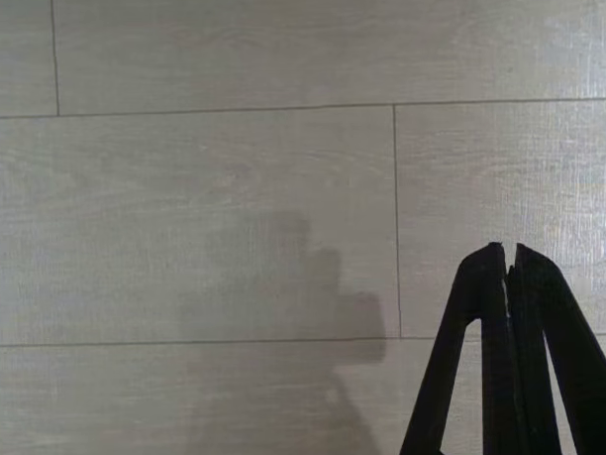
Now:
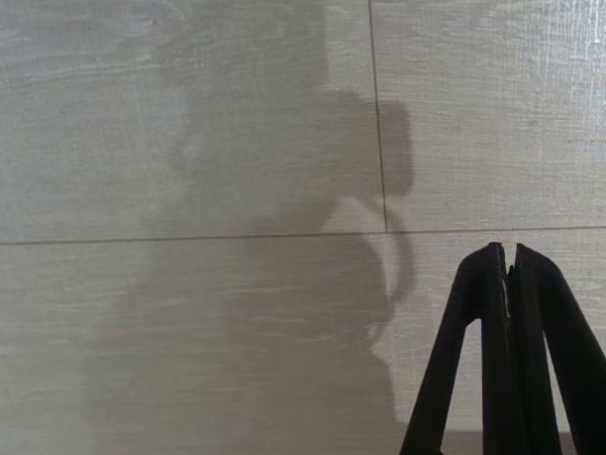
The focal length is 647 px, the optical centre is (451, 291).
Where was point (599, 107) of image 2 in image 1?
[565, 240]
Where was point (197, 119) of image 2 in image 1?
[259, 246]
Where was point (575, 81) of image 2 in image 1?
[546, 221]
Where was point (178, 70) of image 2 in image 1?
[250, 211]
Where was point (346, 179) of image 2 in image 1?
[370, 294]
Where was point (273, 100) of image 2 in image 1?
[319, 233]
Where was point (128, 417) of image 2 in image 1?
out of view
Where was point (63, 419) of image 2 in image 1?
out of view
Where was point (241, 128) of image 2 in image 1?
[292, 253]
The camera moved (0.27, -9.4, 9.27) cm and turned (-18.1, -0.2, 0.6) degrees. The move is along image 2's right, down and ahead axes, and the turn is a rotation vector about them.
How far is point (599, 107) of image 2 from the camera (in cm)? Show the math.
Same point in image 1: (565, 240)
Lens distortion: small
With the camera's turn undone = (565, 240) rotated by (18.1, 0.2, -0.6) degrees = (575, 20)
Shift in y = 20 - 107 = -87 px
Pixels from centre = 20 - 291 = -271 px
Depth = (focal length * move down - pixels from centre * move ahead) / shift = (647 * (-9.4) - (-271) * 9.27) / (-87) = (-6081.8 - (-2512.17)) / (-87) = -3569.63 / (-87) = 41.0 cm
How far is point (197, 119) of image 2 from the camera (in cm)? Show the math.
Same point in image 1: (259, 246)
Lens distortion: small
With the camera's turn undone = (259, 246) rotated by (18.1, 0.2, -0.6) degrees = (245, 31)
Shift in y = 31 - 119 = -88 px
Pixels from centre = 31 - 291 = -260 px
Depth = (focal length * move down - pixels from centre * move ahead) / shift = (647 * (-9.4) - (-260) * 9.27) / (-88) = (-6081.8 - (-2410.2)) / (-88) = -3671.6 / (-88) = 41.7 cm
